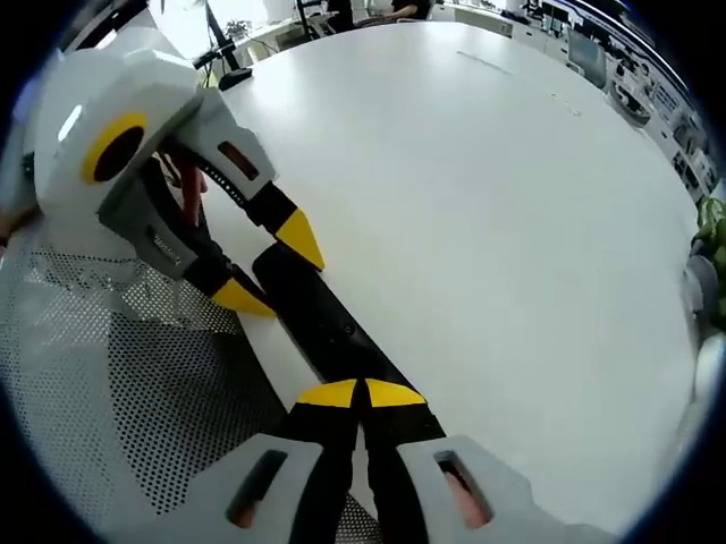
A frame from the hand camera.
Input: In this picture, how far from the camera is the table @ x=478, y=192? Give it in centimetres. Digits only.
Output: 17.4
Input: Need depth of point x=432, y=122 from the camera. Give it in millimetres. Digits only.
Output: 215
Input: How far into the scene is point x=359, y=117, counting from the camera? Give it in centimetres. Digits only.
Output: 23.4
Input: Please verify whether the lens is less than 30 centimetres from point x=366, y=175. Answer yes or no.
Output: yes
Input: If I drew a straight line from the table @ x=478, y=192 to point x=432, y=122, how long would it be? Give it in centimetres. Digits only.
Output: 10.6
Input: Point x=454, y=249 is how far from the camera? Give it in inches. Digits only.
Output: 6.2
